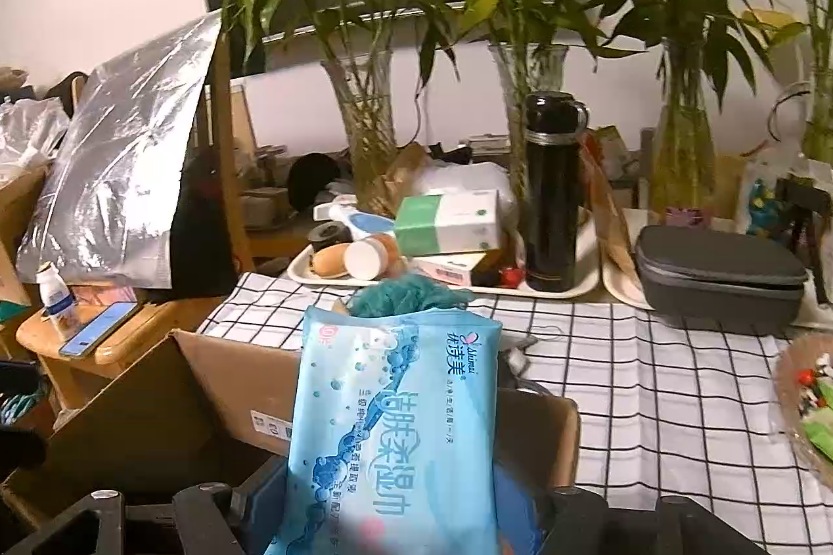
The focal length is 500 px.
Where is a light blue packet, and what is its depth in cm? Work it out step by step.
Location: (389, 490)
Edges: (288, 462), (491, 458)
Apparent span = √((491 − 288)² + (462 − 458)²) = 203 px
Real span ≈ 5.4 cm
Depth = focal length × real span / apparent span = 500 × 5.4 / 203 = 13.3 cm
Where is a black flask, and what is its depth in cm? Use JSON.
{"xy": [556, 116], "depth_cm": 46.5}
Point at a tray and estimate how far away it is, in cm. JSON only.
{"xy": [586, 268], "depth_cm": 61.0}
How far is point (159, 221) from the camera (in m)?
0.73
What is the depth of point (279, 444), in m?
0.32
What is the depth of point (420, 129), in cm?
122.0
